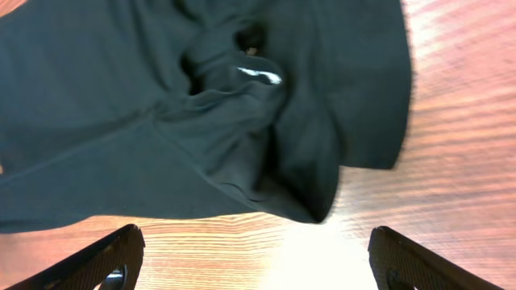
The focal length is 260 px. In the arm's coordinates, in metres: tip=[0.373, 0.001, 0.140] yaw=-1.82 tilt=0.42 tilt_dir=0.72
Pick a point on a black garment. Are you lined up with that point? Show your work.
Black garment: at (162, 126)
Where the gripper would land: (314, 153)
Error right in the image ≈ -0.161 m
Error up in the image ≈ 0.017 m
Image right, in the arm's axes = (cos(yaw), sin(yaw)) = (cos(-1.82), sin(-1.82)) = (-0.247, -0.969)
Image up, in the arm's axes = (-sin(yaw), cos(yaw)) = (0.969, -0.247)
Move = error right · image right + error up · image up = -0.161 · (-0.247, -0.969) + 0.017 · (0.969, -0.247) = (0.056, 0.152) m
New position = tip + move = (0.373, 0.001) + (0.056, 0.152) = (0.429, 0.153) m
Distance to move = √(0.056² + 0.152²) = 0.162 m
Lined up (within 0.02 m)? 0.162 ≥ 0.02, so no
